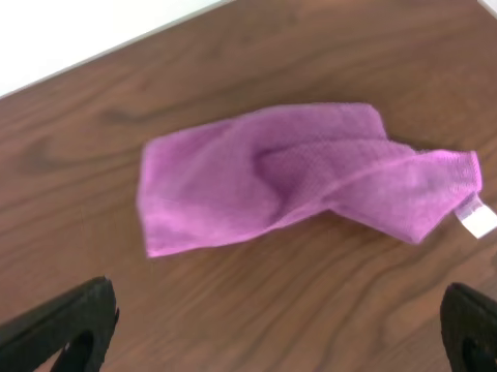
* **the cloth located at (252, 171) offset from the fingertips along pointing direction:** 14.4 cm
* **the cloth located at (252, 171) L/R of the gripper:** left
